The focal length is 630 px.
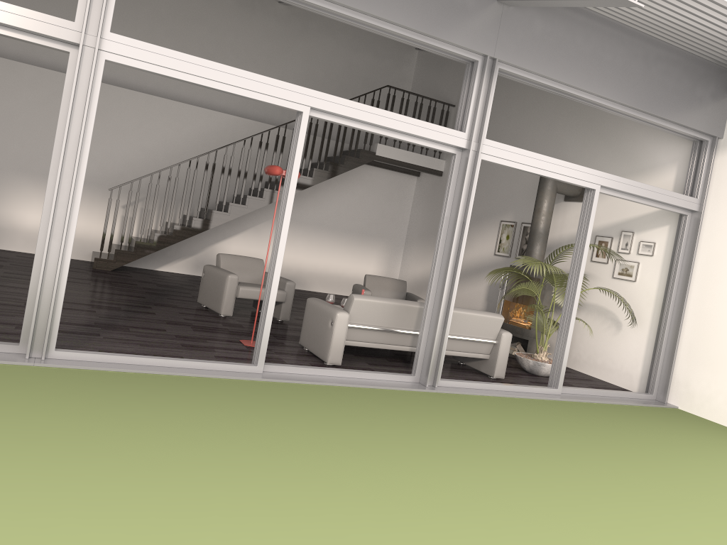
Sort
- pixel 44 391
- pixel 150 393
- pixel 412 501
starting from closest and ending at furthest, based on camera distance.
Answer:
pixel 412 501, pixel 44 391, pixel 150 393

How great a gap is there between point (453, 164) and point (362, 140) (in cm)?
811

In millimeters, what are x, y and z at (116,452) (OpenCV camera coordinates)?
(-1225, 1011, 3114)

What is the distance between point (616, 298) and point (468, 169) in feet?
10.8

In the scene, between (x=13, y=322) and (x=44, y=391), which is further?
(x=13, y=322)

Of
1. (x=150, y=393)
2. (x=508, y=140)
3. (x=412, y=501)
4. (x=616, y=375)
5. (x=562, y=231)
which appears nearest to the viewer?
(x=412, y=501)

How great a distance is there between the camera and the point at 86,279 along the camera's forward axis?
28.3 feet

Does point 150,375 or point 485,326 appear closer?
point 150,375

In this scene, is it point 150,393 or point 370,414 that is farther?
point 370,414

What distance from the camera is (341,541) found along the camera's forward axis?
8.66 ft

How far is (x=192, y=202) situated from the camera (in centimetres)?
1133

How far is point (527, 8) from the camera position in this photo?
5.80 m

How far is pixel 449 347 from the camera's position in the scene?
658 cm

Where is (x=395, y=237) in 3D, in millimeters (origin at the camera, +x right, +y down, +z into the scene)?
(675, -226, 13145)

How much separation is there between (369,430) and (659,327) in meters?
4.62

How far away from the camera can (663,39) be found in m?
6.50

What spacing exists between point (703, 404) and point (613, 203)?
9.15 feet

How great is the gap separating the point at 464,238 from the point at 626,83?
2441 mm

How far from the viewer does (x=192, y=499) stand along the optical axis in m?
2.77

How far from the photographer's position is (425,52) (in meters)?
13.7

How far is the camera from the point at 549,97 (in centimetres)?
984

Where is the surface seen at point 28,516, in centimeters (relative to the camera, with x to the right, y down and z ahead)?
(-127, 102, 239)

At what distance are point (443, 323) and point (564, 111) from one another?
5119 mm
